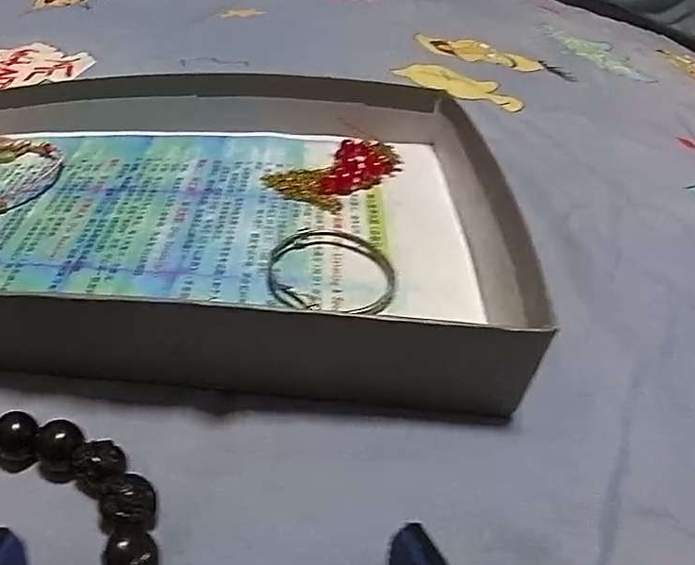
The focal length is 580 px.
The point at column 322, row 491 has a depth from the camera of 14 centimetres.
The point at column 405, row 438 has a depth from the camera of 16 centimetres.
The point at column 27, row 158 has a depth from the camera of 28 centimetres.
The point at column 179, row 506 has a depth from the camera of 13 centimetres.
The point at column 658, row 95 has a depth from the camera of 56 centimetres.
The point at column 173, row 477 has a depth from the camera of 14 centimetres.
